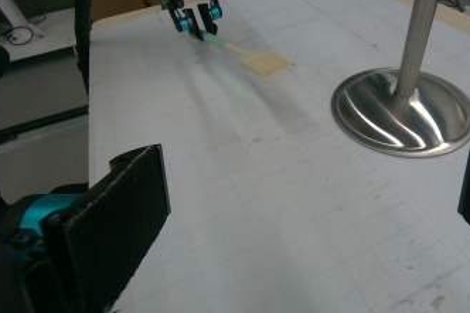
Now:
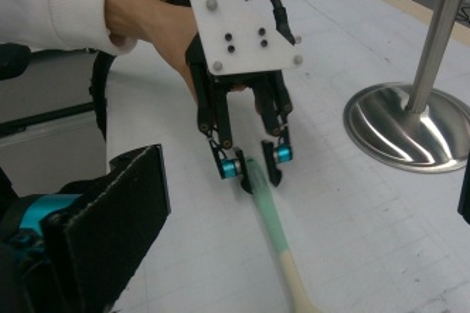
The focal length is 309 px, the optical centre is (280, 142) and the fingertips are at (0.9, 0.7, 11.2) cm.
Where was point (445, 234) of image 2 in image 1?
[437, 219]
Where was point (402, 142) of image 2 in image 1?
[392, 127]
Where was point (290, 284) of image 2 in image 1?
[280, 277]
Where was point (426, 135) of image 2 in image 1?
[416, 119]
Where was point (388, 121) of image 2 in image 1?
[377, 106]
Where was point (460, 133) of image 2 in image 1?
[451, 116]
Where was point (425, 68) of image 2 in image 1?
[410, 49]
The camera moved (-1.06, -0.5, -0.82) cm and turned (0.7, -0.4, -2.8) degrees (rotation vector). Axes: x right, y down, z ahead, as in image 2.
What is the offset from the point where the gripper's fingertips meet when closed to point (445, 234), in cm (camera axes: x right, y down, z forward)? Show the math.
Same point in image 1: (437, 219)
Lens distortion: small
With the camera's turn undone = (437, 219) rotated by (-0.7, 0.4, 2.8) degrees = (436, 231)
Shift in x = 436 - 445 = -9 px, too small to triangulate
Depth: about 24.2 cm
Right of the camera = (x - centre x) * depth / focal length = (445 - 280) * 24.2 / 309 = 12.9 cm
Down from the camera = (y - centre y) * depth / focal length = (234 - 142) * 24.2 / 309 = 7.2 cm
From the fingertips = (right, down, depth) - fingertips = (12.9, 7.2, 24.2) - (0.9, 0.7, 11.2) = (12.0, 6.5, 13.0) cm
Would the fingertips close on that exact spot? no
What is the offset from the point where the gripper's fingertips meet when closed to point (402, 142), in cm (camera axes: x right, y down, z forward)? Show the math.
Same point in image 1: (392, 127)
Lens distortion: small
With the camera's turn undone = (392, 127) rotated by (-0.7, 0.4, 2.8) degrees = (395, 136)
Shift in x = 395 - 402 = -7 px, too small to triangulate
Depth: about 30.9 cm
Right of the camera = (x - centre x) * depth / focal length = (402 - 280) * 30.9 / 309 = 12.2 cm
Down from the camera = (y - centre y) * depth / focal length = (142 - 142) * 30.9 / 309 = 0.0 cm
From the fingertips = (right, down, depth) - fingertips = (12.2, 0.0, 30.9) - (0.9, 0.7, 11.2) = (11.3, -0.7, 19.7) cm
Would the fingertips close on that exact spot? no
